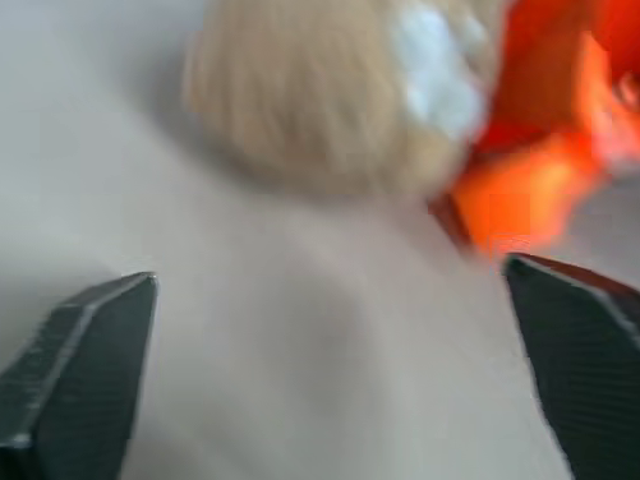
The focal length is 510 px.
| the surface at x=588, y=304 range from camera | 7.6 cm |
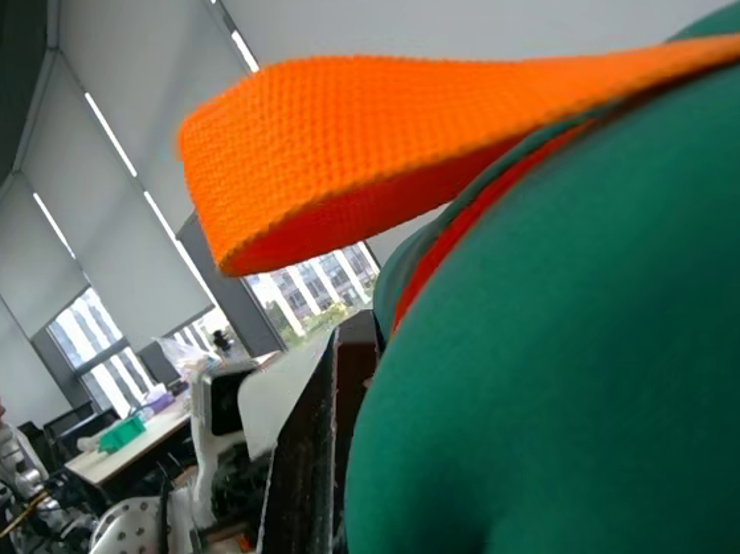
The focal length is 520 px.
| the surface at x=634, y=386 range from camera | 6.8 cm |
